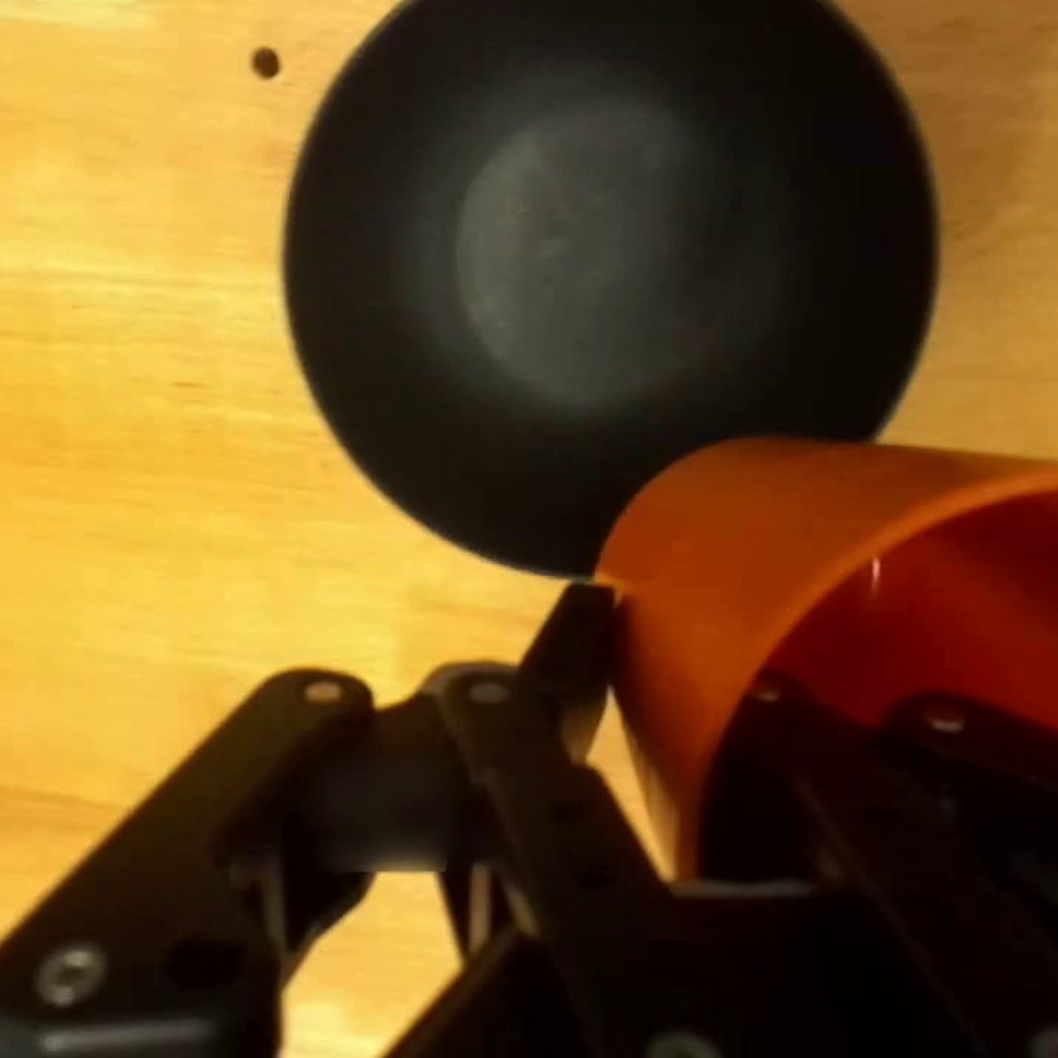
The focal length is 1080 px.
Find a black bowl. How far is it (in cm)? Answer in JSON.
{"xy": [612, 232], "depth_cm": 34.2}
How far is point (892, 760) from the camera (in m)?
0.113
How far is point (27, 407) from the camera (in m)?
0.404
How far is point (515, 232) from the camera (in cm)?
34.7
